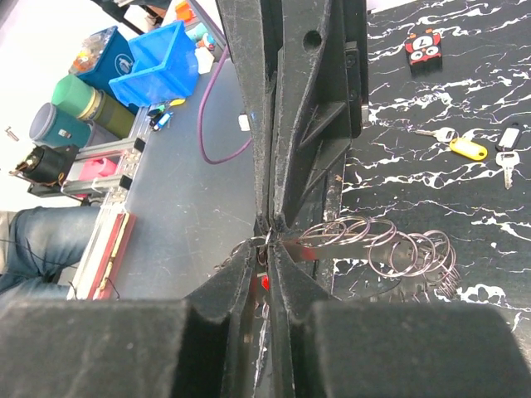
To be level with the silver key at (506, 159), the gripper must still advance twenty-four centimetres.
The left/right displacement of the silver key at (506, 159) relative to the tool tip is thirty-two centimetres to the right.
